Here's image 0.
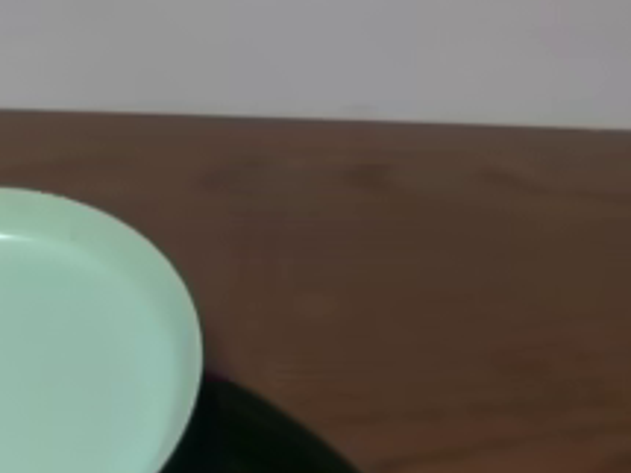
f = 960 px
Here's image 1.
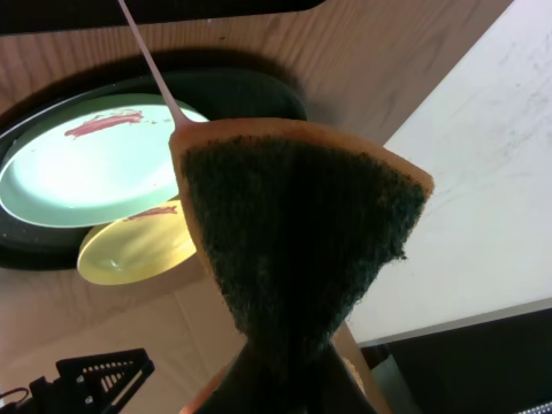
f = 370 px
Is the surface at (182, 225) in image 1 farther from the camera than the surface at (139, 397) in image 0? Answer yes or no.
Yes.

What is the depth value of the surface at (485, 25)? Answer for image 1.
456 mm.

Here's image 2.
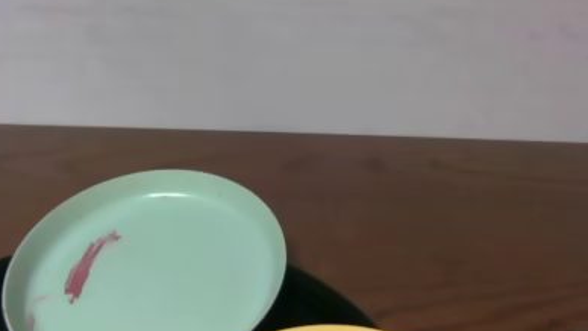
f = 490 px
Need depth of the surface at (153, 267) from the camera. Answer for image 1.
575 mm.

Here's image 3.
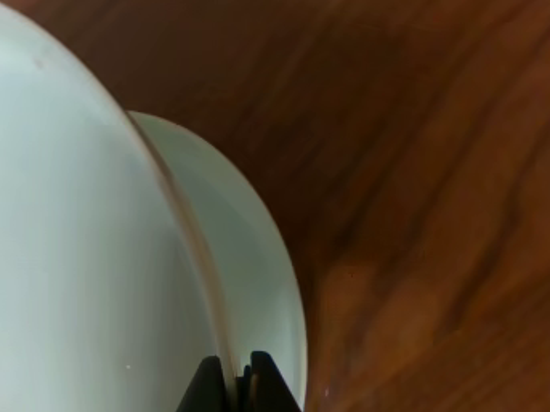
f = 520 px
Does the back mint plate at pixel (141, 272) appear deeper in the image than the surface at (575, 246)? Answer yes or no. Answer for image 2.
No.

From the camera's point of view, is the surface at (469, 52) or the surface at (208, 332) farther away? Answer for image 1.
The surface at (208, 332).

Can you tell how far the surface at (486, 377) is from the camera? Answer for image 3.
168 mm.

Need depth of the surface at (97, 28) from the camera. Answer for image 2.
563 mm.

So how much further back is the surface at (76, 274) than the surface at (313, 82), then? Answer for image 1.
178 mm.

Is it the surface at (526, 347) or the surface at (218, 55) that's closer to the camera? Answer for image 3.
The surface at (526, 347).

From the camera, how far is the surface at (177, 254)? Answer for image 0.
469 mm.

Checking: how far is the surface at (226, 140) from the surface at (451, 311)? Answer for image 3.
104 mm.

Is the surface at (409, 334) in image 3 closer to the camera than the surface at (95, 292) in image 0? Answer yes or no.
Yes.

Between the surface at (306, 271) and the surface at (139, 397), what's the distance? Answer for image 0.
159 mm.

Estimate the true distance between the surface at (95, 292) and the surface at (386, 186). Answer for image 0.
239 mm.

